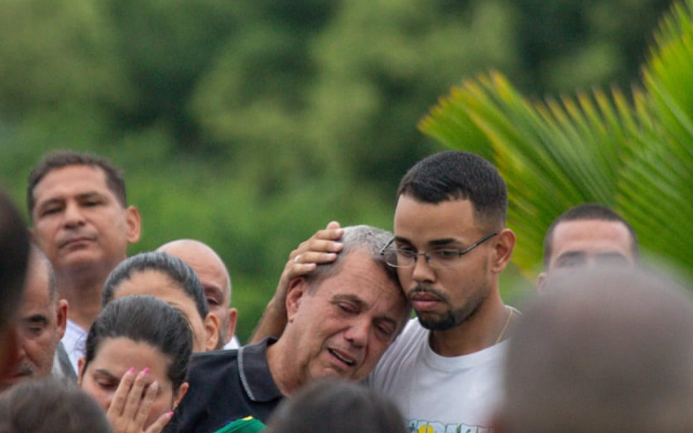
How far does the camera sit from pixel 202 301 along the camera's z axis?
10.0 metres

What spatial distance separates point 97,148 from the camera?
7274 cm

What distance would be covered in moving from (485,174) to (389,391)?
750 millimetres

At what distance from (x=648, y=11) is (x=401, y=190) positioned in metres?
54.5

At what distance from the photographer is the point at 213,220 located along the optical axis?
50738mm

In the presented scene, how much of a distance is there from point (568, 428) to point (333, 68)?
227ft

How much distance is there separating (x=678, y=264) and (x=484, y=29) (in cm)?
5428

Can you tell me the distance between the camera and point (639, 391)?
309cm

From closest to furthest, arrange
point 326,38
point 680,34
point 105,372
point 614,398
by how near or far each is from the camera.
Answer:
point 614,398
point 105,372
point 680,34
point 326,38

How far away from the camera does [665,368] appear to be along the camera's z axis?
3.12m

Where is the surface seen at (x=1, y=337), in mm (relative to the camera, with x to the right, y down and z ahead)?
(-465, 162, 3570)

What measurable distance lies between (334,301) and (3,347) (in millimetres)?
4805

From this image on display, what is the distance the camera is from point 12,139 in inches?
2415

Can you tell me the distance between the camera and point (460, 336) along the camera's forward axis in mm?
8217

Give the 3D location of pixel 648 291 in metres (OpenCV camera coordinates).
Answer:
(0.36, 0.09, 3.20)

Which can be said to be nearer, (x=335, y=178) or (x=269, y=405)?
(x=269, y=405)

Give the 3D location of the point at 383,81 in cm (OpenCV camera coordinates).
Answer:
(100, -364, 7174)

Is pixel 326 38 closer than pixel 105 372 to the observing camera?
No

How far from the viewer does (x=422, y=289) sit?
8.11 m

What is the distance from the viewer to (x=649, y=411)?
10.1 ft

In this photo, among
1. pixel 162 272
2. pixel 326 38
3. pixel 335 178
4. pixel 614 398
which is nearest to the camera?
pixel 614 398

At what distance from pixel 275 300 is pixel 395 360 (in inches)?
34.8

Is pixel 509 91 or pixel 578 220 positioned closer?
pixel 578 220
